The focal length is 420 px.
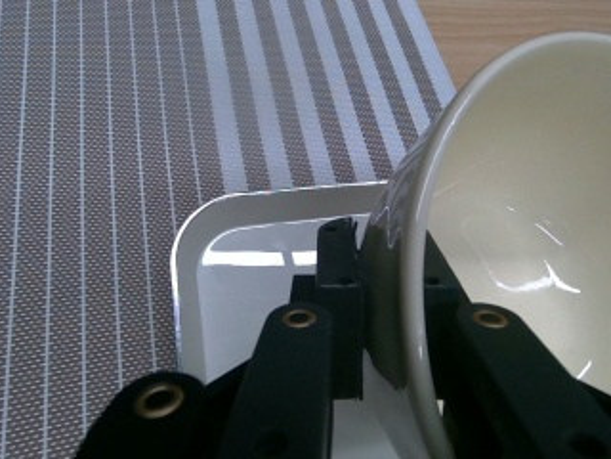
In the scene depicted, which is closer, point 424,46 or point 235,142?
point 235,142

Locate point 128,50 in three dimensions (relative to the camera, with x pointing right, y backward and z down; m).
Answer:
(-0.097, -0.233, -0.098)

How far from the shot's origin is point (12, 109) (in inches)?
8.16

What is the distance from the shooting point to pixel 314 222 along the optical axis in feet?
0.672

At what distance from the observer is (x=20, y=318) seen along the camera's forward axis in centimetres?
17.0

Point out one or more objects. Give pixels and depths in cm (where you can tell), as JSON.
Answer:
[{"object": "white plate", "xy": [210, 287], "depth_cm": 18.4}, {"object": "cream bowl", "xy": [583, 209]}]

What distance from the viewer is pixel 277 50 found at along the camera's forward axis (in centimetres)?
24.9

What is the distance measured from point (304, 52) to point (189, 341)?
17.9 centimetres

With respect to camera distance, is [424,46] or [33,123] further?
[424,46]

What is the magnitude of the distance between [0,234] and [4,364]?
0.180ft

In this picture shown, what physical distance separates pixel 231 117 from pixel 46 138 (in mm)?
88

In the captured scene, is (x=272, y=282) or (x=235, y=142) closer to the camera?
(x=272, y=282)

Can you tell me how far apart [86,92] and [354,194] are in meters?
0.146

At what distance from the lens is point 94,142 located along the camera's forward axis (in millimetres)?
206

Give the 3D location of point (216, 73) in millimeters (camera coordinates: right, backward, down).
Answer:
(-49, -235, -87)

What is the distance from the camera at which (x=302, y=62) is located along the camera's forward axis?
0.248m

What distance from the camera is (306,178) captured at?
215mm

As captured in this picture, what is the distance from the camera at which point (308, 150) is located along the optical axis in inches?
8.77
